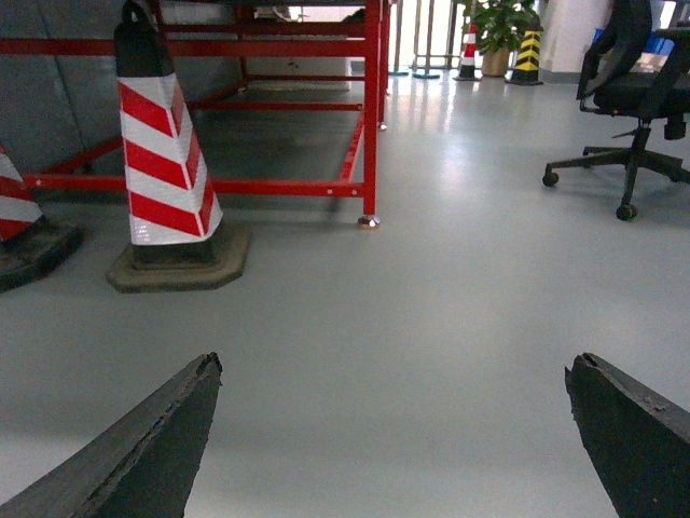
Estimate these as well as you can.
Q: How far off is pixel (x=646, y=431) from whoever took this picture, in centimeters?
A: Maybe 7.4 centimeters.
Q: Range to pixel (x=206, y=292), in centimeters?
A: It's about 113.4 centimeters away.
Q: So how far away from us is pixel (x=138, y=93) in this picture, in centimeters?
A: Depth: 100.5 centimeters.
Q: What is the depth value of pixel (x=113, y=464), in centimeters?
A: Maybe 6.8 centimeters.
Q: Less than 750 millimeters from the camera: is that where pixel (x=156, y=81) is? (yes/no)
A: No
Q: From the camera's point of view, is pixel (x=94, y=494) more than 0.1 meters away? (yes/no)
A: No
